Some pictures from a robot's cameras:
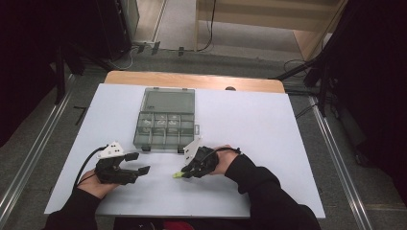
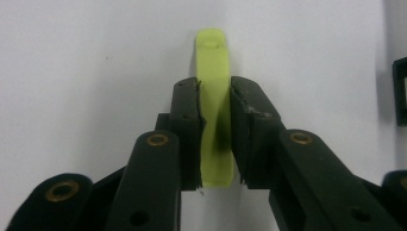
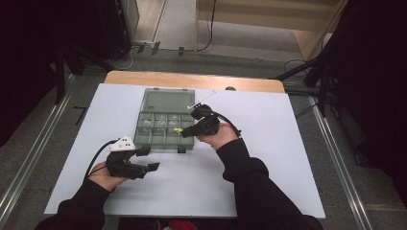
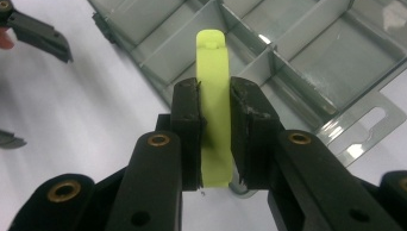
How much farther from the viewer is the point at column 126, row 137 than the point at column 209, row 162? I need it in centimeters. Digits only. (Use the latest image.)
10.9

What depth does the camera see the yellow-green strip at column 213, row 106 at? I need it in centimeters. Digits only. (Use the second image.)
9.2

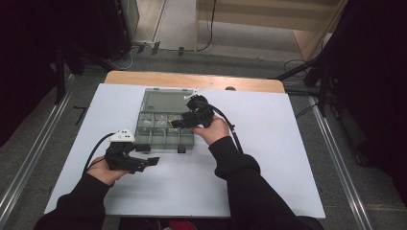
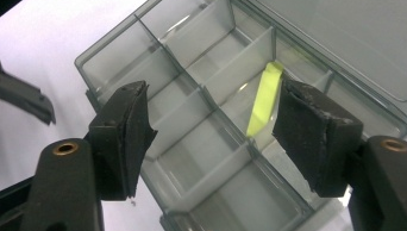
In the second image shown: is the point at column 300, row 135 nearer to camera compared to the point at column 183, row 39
Yes

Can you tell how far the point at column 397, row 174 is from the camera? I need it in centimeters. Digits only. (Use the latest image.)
6.3

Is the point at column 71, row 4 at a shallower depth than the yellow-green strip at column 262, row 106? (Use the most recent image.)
No

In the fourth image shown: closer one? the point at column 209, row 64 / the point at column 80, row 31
point at column 209, row 64

